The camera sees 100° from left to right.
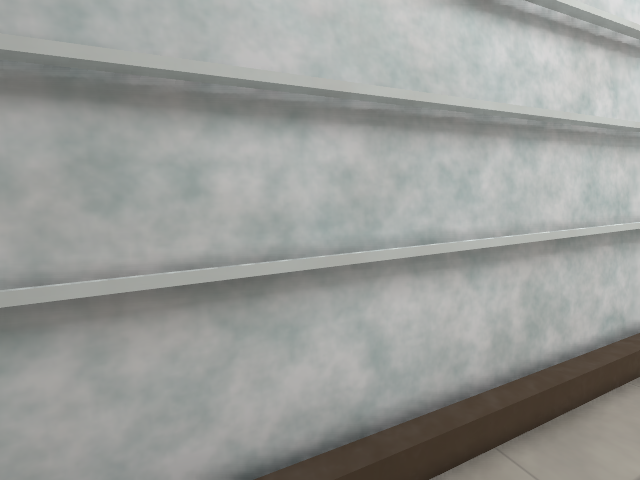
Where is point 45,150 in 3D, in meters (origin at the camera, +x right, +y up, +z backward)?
(-0.407, 0.133, -0.398)

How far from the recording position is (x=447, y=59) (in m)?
0.666

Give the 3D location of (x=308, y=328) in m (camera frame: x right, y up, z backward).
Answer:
(-0.023, -0.178, -0.541)

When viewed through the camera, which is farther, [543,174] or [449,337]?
[543,174]

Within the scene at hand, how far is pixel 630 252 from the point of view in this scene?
960 millimetres

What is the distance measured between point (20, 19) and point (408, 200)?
0.718 meters

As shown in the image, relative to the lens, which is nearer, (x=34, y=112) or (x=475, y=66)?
(x=34, y=112)

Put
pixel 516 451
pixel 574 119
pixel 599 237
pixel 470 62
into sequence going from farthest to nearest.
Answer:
1. pixel 599 237
2. pixel 574 119
3. pixel 470 62
4. pixel 516 451

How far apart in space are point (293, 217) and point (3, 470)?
0.565 metres

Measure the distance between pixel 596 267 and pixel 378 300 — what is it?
2.742 ft

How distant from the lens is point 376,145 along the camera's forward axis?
0.595 m

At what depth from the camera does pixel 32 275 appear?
0.393 meters

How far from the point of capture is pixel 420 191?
2.091 feet

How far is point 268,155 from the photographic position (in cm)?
51.3

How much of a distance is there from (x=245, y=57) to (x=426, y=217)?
506 mm

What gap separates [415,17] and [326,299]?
68.4cm

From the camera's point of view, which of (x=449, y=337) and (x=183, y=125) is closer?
(x=183, y=125)

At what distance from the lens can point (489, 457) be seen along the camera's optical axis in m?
0.574

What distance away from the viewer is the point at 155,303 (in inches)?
17.63

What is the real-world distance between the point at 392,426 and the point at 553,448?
0.345 m

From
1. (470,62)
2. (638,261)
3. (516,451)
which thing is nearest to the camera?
(516,451)

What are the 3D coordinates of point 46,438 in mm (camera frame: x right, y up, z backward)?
(-406, -295, -399)

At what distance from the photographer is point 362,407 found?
1.915ft
